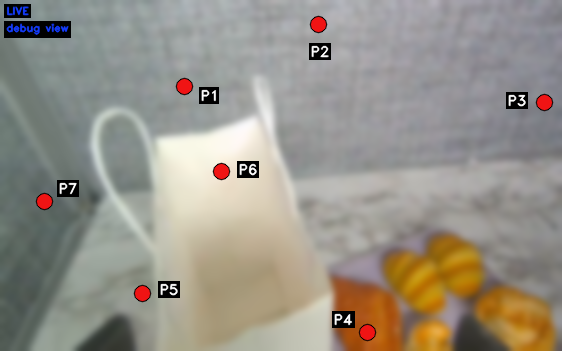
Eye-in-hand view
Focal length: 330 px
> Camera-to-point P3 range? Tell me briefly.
Depth: 0.644 metres.
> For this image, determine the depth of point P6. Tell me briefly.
Close to 0.380 metres.
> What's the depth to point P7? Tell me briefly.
Approximately 0.611 metres.
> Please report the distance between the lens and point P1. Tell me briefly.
Estimated at 0.586 metres.
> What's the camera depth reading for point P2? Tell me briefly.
Looks like 0.530 metres.
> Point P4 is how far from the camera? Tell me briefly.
Maybe 0.416 metres.
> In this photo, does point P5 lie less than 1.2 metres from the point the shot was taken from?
yep
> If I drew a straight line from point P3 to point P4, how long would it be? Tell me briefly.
It comes to 0.579 metres.
